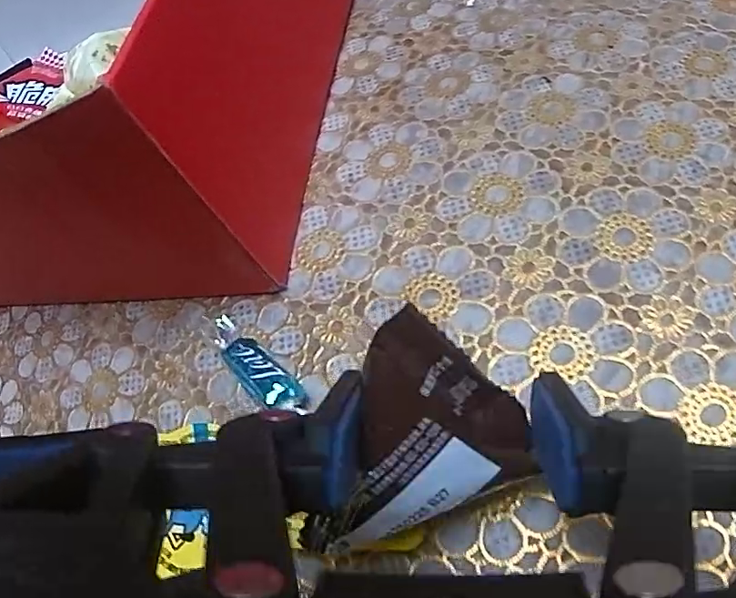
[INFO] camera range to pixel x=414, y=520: 0.135 m
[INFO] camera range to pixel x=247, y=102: 0.226 m
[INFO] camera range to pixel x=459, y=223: 0.233 m
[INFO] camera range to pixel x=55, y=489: 0.081 m
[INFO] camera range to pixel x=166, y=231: 0.213 m
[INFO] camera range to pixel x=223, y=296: 0.253 m
